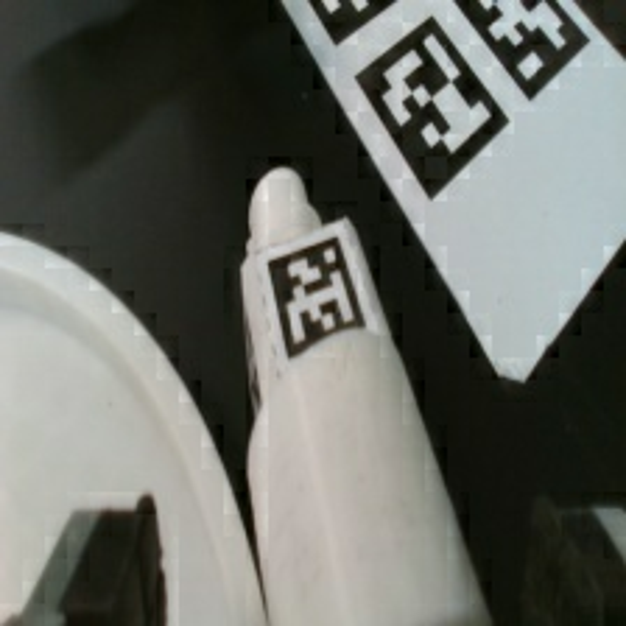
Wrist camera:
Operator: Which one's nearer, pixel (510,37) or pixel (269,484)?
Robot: Pixel (269,484).
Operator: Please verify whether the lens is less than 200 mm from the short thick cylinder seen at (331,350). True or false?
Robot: True.
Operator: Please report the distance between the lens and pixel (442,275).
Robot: 162 mm.
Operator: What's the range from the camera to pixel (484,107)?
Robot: 194 mm.
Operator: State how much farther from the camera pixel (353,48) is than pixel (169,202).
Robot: 38 mm.
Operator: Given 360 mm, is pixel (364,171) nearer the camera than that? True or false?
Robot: True.
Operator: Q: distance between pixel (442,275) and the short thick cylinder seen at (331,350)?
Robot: 78 mm.
